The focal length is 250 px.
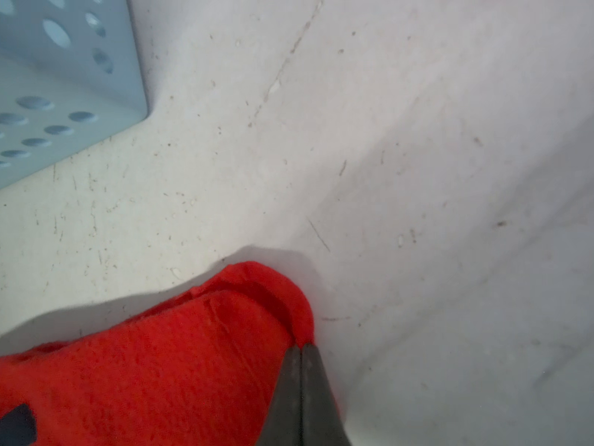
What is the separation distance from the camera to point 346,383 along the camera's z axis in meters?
0.10

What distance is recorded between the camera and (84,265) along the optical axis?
138 millimetres

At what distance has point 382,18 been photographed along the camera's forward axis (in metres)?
0.09

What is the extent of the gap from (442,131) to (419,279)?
5.0 cm

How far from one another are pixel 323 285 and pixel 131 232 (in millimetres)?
101

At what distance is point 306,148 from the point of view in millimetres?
102

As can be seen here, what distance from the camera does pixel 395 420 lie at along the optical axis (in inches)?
3.65

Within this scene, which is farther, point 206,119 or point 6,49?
point 206,119

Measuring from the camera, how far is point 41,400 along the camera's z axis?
0.438 feet

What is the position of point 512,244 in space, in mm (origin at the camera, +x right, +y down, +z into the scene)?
(71, 7, 82)

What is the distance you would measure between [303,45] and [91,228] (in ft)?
0.45

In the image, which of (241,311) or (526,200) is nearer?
(526,200)

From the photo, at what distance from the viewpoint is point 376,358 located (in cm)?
9.5

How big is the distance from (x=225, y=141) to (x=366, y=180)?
6.4 centimetres

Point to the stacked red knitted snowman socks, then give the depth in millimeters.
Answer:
(141,367), 118 millimeters

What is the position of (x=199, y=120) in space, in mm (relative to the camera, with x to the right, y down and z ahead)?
(-45, -44, 116)

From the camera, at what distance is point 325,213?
100 mm
